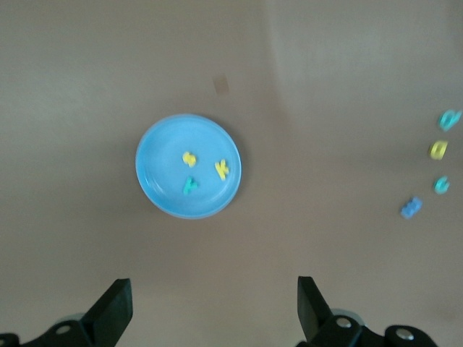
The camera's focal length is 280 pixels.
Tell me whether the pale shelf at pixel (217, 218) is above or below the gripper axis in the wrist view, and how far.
no pale shelf visible
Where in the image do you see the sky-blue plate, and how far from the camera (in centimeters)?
(155, 184), 55.0 cm
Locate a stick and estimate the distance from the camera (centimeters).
no stick in this image
